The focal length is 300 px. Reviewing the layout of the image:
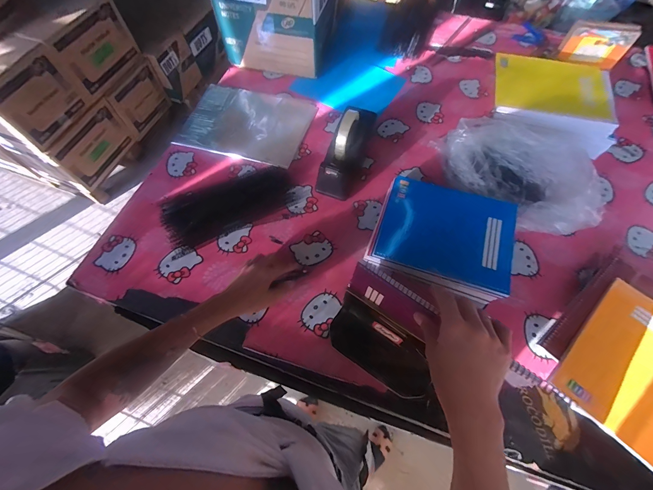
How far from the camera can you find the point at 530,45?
3.209 feet

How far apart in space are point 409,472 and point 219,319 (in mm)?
1121

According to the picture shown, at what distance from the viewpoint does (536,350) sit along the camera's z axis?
1.823 ft

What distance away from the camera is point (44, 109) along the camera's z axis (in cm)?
132.6

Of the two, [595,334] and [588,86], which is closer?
[595,334]

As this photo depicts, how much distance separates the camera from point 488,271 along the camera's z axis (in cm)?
56.3

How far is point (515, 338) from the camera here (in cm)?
56.7

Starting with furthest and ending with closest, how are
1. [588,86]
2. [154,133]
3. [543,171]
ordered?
[154,133] > [588,86] > [543,171]

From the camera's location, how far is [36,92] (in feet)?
4.172

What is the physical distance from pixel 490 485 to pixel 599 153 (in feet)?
2.579

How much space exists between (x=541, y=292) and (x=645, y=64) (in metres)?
0.887

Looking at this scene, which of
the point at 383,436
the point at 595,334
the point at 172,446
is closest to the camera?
the point at 172,446

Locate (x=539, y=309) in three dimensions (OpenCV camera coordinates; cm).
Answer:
(41.2, 12.4, 58.7)

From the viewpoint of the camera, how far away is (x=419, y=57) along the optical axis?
0.950m

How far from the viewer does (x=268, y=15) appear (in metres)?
0.785

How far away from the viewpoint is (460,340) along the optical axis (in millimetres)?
321

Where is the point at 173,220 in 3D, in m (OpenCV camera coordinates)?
(-0.335, -0.053, 0.666)

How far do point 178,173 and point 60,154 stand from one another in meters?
1.173

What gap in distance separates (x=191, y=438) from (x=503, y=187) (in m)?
0.720

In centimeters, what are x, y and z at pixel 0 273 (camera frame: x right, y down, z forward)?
(-173.4, 15.3, 161.2)

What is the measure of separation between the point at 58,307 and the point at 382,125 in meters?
1.678

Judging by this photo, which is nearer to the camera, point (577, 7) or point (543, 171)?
point (543, 171)

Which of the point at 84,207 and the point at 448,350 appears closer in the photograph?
the point at 448,350
